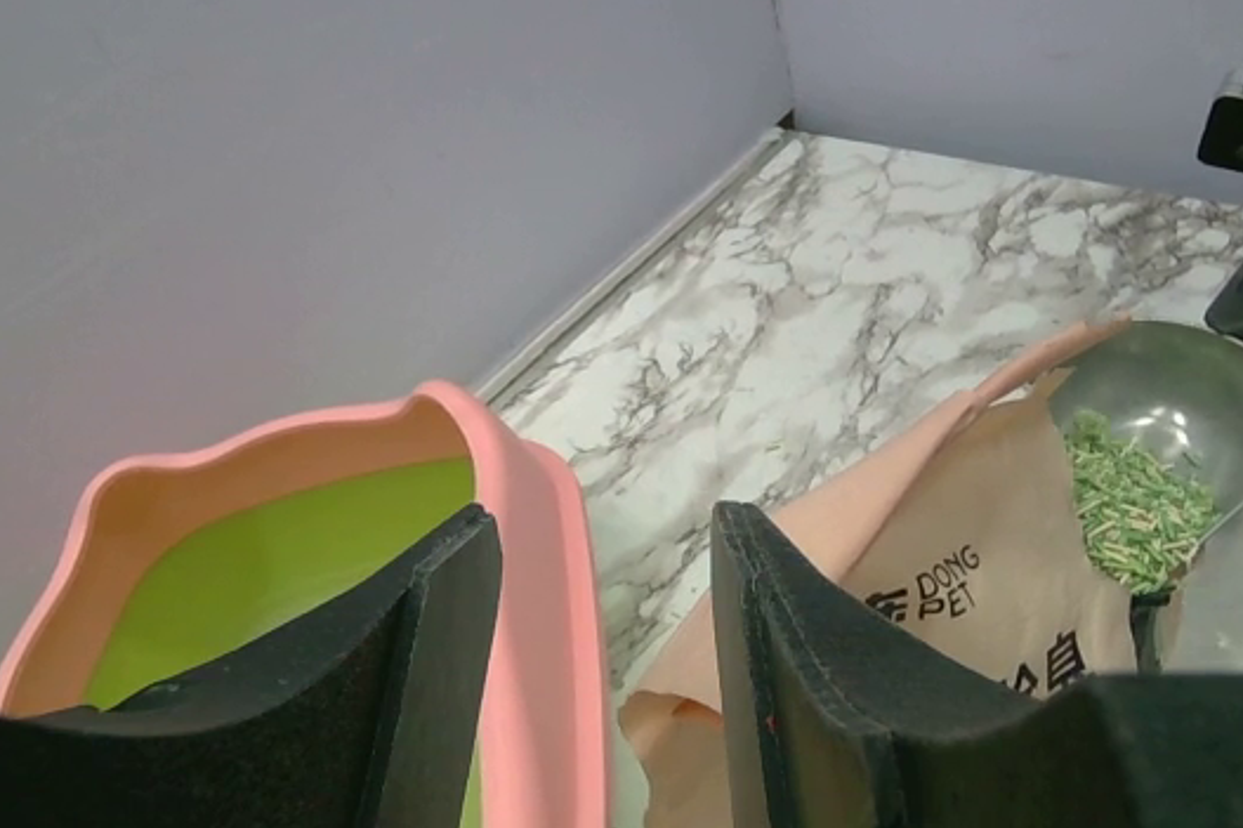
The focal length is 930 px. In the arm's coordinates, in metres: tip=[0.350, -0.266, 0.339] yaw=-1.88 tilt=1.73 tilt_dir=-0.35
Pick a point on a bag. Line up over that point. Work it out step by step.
Bag: pixel (951, 527)
Going straight down, the gripper lands at: (687, 728)
Offset right in the image ≈ 0.068 m
Offset up in the image ≈ 0.061 m
Image right, in the arm's axes = (cos(yaw), sin(yaw)) = (cos(-1.88), sin(-1.88)) = (-0.304, -0.953)
Image up, in the arm's axes = (-sin(yaw), cos(yaw)) = (0.953, -0.304)
Move = offset right × image right + offset up × image up = 0.068 × (-0.304, -0.953) + 0.061 × (0.953, -0.304) = (0.037, -0.083) m
Target = tip + move = (0.350, -0.266) + (0.037, -0.083) = (0.387, -0.349) m
Distance to move = √(0.037² + (-0.083)²) = 0.091 m
Lined up before moving (within 0.02 m)? 0.091 ≥ 0.02, so no
